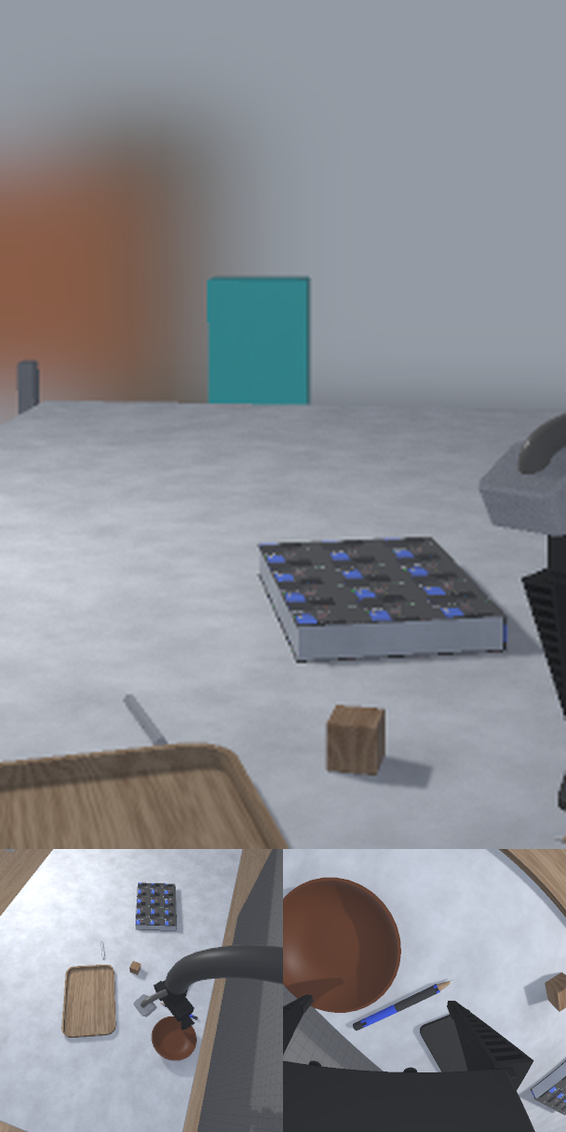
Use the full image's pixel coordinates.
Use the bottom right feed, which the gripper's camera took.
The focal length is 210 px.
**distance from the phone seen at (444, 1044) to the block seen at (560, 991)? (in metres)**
~0.164 metres

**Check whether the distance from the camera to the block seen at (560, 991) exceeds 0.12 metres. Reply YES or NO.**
YES

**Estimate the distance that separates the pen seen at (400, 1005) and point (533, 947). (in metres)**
~0.171 metres

